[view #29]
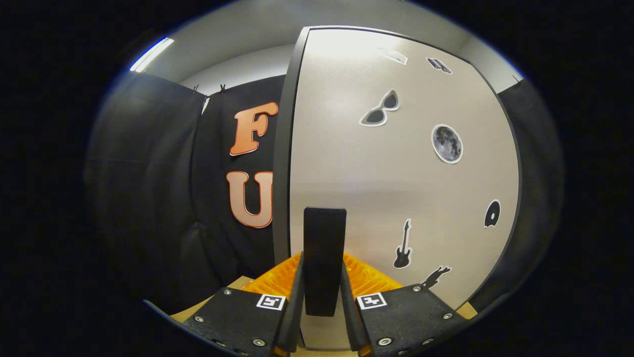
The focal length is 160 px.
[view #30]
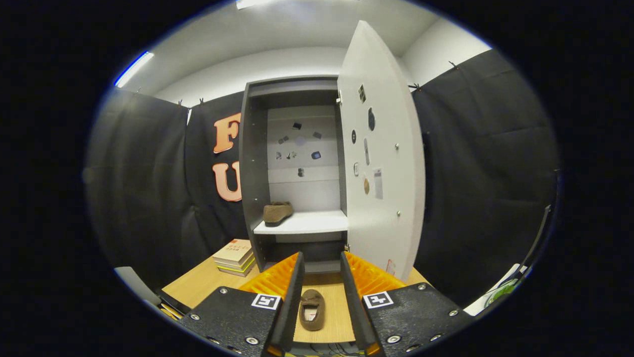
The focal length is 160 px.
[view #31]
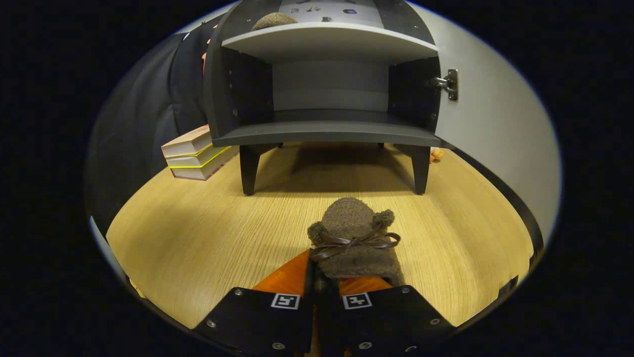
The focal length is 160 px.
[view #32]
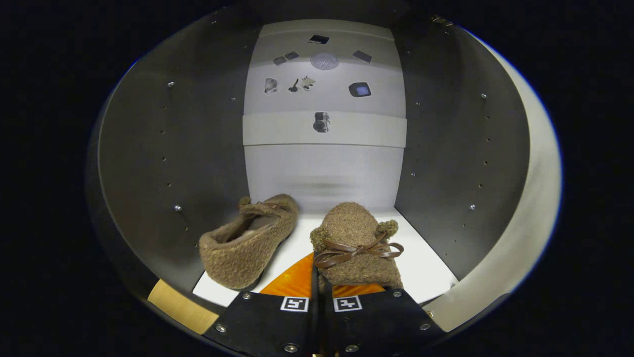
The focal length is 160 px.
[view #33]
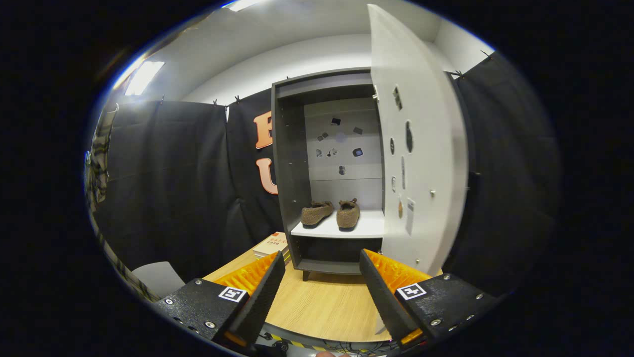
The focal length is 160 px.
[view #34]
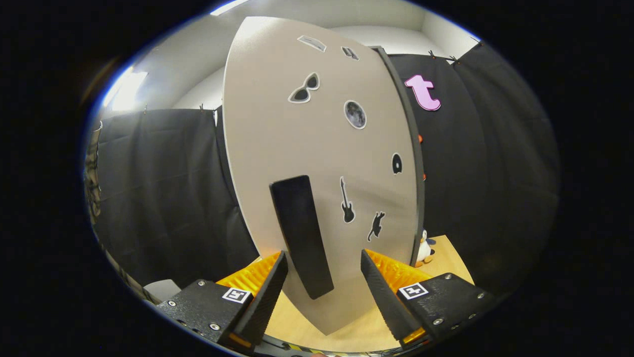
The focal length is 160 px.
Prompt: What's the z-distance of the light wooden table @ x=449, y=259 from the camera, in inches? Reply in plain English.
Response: 18.6 in from the camera.

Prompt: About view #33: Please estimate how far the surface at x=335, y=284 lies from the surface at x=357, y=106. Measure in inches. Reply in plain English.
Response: approx 36.9 in

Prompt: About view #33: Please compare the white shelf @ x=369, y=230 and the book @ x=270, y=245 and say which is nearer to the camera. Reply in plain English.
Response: Looks like the white shelf.

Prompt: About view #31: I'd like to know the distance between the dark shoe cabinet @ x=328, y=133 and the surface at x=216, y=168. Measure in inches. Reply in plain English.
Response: I'd say 12.0 in.

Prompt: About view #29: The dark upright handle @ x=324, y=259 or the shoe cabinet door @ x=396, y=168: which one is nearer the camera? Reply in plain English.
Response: The dark upright handle is nearer.

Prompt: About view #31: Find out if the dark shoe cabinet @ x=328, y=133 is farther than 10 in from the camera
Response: no

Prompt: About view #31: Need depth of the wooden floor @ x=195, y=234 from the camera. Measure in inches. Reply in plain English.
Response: Depth: 7.0 in.

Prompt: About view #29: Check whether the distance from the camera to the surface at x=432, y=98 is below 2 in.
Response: no

